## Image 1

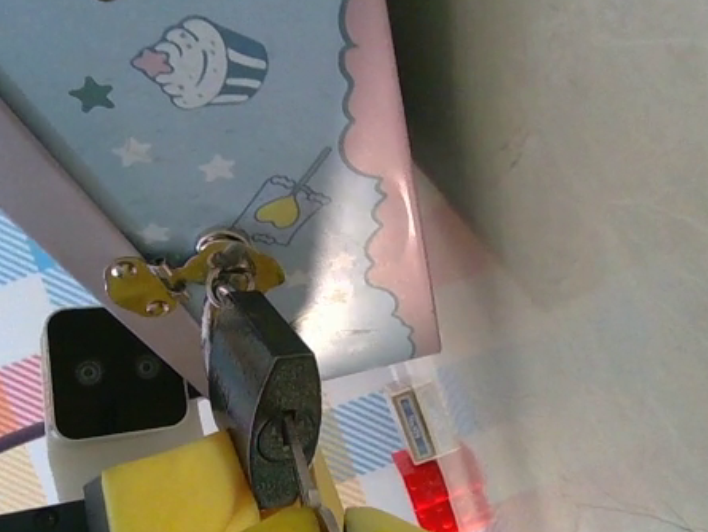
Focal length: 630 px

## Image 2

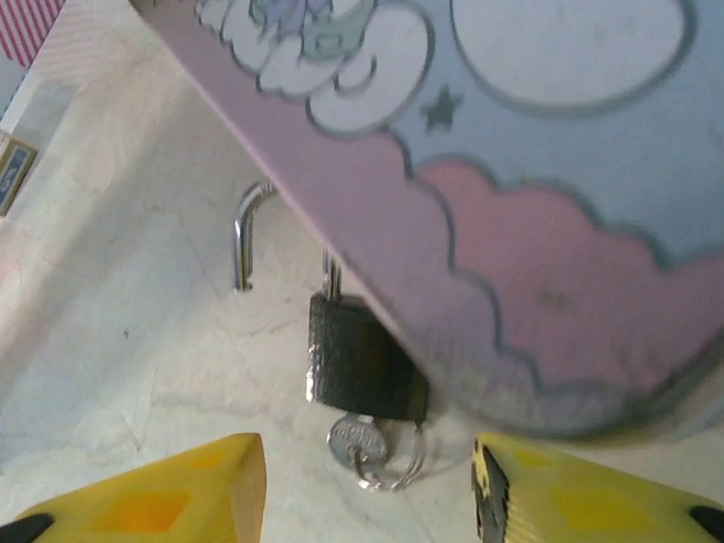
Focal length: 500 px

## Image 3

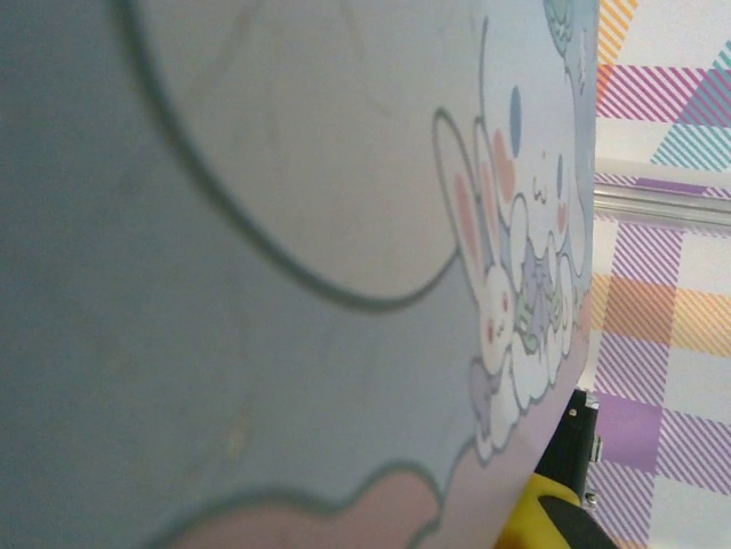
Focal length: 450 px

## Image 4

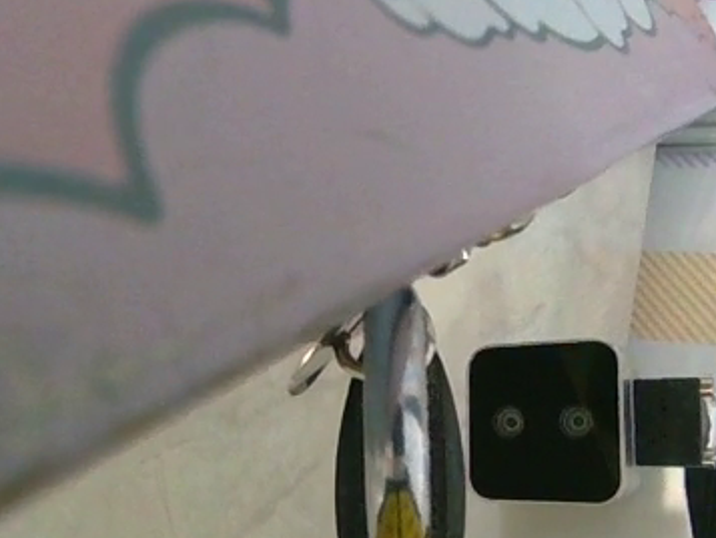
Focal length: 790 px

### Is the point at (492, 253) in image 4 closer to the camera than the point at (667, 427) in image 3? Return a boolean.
true

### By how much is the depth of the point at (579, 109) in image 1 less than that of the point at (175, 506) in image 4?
0.095 m

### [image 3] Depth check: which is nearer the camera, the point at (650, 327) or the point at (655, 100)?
the point at (655, 100)

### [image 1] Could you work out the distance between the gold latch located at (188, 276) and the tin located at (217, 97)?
0.043 m

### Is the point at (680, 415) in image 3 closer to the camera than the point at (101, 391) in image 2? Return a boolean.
false

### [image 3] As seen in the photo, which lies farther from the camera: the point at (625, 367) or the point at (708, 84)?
the point at (625, 367)

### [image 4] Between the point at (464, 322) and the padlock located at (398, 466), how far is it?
0.288 m

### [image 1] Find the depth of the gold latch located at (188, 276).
0.139 m

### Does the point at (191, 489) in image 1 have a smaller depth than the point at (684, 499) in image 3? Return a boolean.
true

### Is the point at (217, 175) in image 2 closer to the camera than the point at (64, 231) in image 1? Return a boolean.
false

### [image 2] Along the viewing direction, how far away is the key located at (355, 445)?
0.136 m

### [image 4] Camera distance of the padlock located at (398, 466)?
0.077 m

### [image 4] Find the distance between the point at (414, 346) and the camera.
0.082 m

